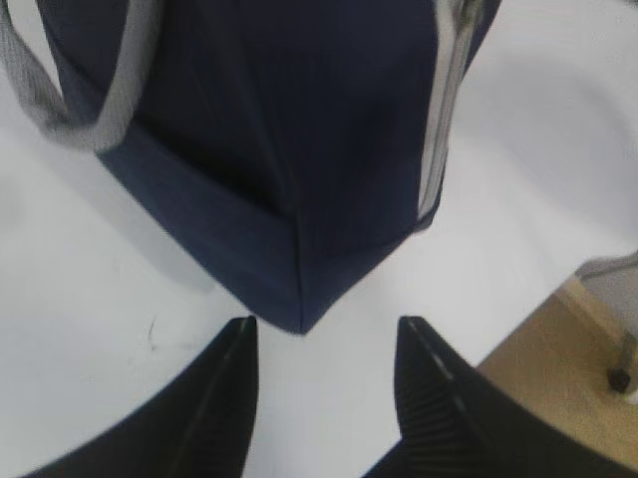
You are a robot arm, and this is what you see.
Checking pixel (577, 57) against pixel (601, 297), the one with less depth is pixel (577, 57).
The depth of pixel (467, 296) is 15 inches.
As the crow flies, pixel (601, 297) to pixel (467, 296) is 40 inches.
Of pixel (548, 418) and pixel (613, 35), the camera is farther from pixel (548, 418).
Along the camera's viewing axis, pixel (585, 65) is 20 inches out.
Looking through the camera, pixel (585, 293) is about 51 inches away.
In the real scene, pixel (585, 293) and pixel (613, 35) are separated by 38 inches, point to point.
